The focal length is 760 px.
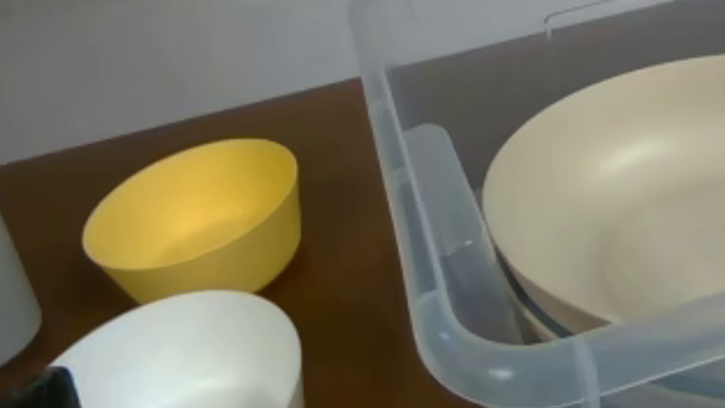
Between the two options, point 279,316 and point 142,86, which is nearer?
point 279,316

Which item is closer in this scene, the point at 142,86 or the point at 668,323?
the point at 668,323

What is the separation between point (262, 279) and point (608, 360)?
10.87 inches

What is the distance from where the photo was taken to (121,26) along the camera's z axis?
0.62 metres

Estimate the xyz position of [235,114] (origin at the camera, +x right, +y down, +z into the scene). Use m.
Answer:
(-0.104, -0.075, 0.638)

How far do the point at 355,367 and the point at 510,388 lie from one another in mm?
202

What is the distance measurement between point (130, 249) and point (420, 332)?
0.30m

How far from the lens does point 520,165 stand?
1.070ft

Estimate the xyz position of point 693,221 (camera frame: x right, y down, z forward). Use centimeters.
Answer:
(15.3, 0.9, 33.3)

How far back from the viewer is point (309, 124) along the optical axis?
58.7 centimetres

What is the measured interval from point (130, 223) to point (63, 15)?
254mm

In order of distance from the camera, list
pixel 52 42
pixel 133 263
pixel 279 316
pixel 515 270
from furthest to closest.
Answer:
pixel 52 42
pixel 133 263
pixel 279 316
pixel 515 270

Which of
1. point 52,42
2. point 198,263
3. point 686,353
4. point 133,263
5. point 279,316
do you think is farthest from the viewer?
point 52,42

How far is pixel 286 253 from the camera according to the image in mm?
422

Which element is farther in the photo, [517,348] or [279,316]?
[279,316]

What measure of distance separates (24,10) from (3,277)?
279 mm

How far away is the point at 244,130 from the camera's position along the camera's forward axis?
1.992 ft

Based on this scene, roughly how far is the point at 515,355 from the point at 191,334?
0.736 feet

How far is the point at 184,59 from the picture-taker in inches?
24.86

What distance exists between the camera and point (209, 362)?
35.8 cm

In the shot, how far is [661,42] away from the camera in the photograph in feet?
1.28

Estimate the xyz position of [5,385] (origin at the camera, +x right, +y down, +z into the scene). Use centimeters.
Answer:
(-18.0, 9.2, 41.7)

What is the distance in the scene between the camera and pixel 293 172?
421 mm
